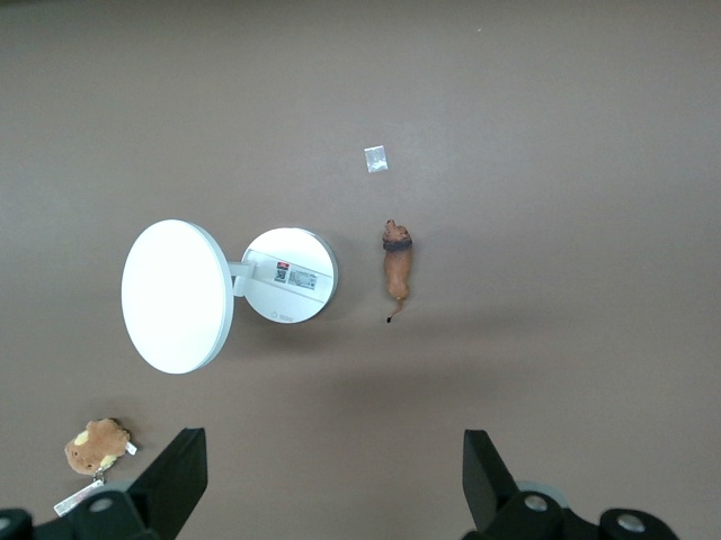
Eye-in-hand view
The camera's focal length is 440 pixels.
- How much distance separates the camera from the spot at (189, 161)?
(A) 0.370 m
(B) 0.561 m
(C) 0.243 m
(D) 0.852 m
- B
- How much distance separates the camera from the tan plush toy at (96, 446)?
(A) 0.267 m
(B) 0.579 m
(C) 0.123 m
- B
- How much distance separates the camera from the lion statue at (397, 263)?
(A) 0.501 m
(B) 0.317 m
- A
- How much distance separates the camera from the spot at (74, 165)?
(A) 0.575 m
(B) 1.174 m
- A
